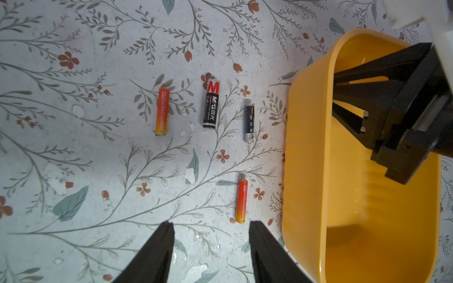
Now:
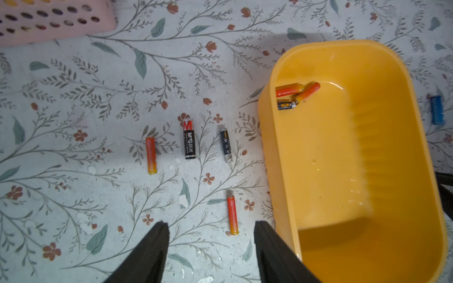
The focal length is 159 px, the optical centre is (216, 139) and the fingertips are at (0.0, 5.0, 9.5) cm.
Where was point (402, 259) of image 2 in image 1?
[394, 269]
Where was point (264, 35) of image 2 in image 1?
[308, 15]
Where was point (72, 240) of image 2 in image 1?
[33, 198]
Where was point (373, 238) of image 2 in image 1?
[362, 245]
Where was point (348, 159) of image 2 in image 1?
[357, 166]
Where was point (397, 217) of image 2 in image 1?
[389, 229]
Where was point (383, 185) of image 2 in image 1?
[383, 197]
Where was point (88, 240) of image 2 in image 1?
[57, 202]
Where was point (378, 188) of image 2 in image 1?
[377, 199]
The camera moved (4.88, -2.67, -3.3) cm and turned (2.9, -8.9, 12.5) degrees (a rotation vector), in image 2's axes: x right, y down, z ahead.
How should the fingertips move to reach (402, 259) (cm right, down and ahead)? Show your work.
Match in image 1: (394, 269)
Lens distortion: small
With the camera's turn undone = (394, 269) rotated by (-2.9, 8.9, -12.5) degrees = (509, 260)
Parallax in x = 509 − 402 = 107 px
Pixels from centre = 509 − 216 = 293 px
Depth = (focal length × move right − pixels from centre × move ahead) ÷ parallax = (159 × 4.88 − 293 × (-3.3)) ÷ 107 = (775.92 − (-966.9)) ÷ 107 = 1742.82 ÷ 107 = 16.3 cm
Right of the camera ≈ 19.2 cm
Down from the camera ≈ 11.5 cm
From the fingertips = (right, down, depth) − fingertips = (19.2, 11.5, 16.3) − (0.0, 5.0, 9.5) = (19.2, 6.5, 6.8) cm
Between the fingers? no
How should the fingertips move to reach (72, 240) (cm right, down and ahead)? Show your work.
Match in image 1: (33, 198)
Lens distortion: small
With the camera's turn undone = (33, 198) rotated by (-2.9, 8.9, -12.5) degrees = (93, 230)
Parallax in x = 93 − 72 = 21 px
Pixels from centre = 93 − 216 = -123 px
Depth = (focal length × move right − pixels from centre × move ahead) ÷ parallax = (159 × 4.88 − (-123) × (-3.3)) ÷ 21 = (775.92 − 405.9) ÷ 21 = 370.02 ÷ 21 = 17.6 cm
Right of the camera ≈ -15.9 cm
Down from the camera ≈ 10.5 cm
From the fingertips = (right, down, depth) − fingertips = (-15.9, 10.5, 17.6) − (0.0, 5.0, 9.5) = (-15.9, 5.5, 8.1) cm
Between the fingers? no
